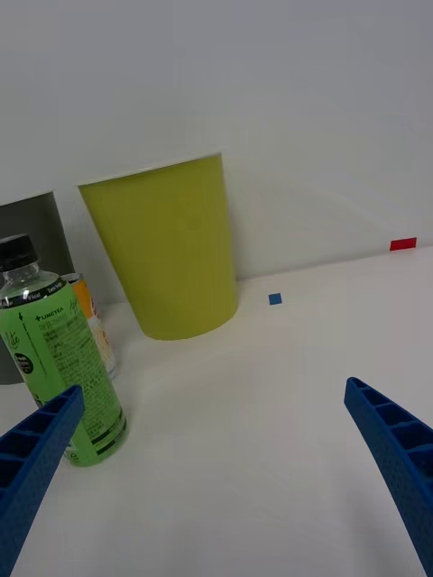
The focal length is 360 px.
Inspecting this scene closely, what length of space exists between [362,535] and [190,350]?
285mm

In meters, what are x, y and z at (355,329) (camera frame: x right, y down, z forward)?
(0.170, 0.049, 0.427)

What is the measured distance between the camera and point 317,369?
14.76 inches

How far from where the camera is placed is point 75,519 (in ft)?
0.886

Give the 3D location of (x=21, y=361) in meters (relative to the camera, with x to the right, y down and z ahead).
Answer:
(-0.147, 0.055, 0.267)

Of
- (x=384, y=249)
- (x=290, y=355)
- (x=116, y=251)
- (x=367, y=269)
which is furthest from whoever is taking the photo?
(x=384, y=249)

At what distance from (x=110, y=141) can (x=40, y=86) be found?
12.5 centimetres

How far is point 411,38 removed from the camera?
496 millimetres

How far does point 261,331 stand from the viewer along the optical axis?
1.542 ft

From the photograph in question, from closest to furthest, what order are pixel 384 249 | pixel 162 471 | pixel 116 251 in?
pixel 162 471 → pixel 116 251 → pixel 384 249

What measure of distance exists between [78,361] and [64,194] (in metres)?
0.417

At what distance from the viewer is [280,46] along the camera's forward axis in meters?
0.502

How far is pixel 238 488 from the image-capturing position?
0.874 ft

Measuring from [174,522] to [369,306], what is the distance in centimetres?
35.2

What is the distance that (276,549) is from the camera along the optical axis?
0.728ft

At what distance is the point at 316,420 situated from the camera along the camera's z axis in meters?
0.311

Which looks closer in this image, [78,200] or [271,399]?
[271,399]

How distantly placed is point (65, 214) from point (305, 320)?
1.449 feet

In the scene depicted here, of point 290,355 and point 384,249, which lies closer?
point 290,355

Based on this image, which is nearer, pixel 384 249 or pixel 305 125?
pixel 305 125

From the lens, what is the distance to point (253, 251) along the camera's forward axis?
0.637 metres

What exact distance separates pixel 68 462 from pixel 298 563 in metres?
0.219

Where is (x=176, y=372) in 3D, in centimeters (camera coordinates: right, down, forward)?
(-4.7, 10.0, 42.5)
